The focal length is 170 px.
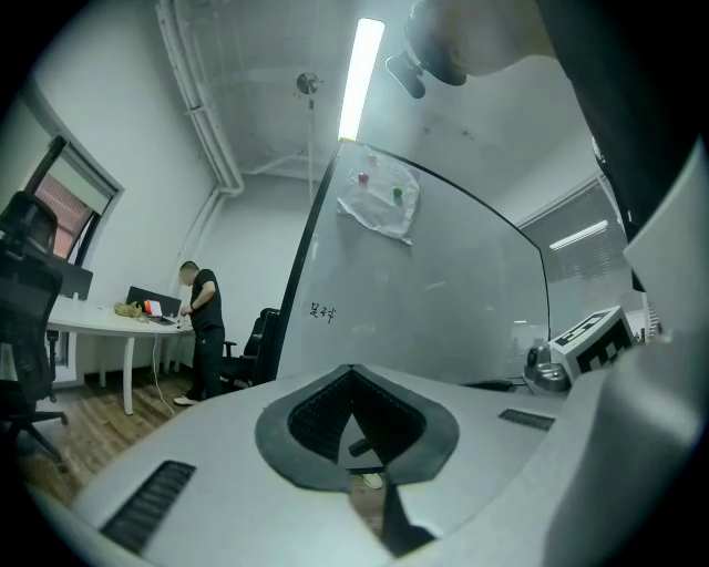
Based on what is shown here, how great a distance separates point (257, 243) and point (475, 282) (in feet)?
8.051

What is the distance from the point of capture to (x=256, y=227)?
2170 millimetres

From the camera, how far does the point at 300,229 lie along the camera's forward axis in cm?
227.9

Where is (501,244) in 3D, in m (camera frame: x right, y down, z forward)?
(0.590, -0.157, 0.523)

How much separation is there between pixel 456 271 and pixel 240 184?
9.828 feet

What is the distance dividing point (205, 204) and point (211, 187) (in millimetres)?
274

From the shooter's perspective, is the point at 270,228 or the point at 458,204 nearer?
the point at 458,204

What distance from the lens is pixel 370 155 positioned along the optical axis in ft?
1.462

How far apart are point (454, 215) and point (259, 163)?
301.1 centimetres

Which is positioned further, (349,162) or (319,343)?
(349,162)

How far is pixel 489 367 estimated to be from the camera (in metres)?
0.395

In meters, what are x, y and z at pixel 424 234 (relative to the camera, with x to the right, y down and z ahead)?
(0.196, -0.134, 0.418)

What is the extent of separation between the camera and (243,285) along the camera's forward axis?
78.23 inches

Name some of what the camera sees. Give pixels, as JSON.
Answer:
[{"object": "ceiling strip light", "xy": [361, 78]}]

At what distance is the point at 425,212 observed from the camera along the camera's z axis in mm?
438

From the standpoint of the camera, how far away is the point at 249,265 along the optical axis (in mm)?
2052

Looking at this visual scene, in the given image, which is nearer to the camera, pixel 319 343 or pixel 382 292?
pixel 319 343

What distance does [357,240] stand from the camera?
1.202 ft
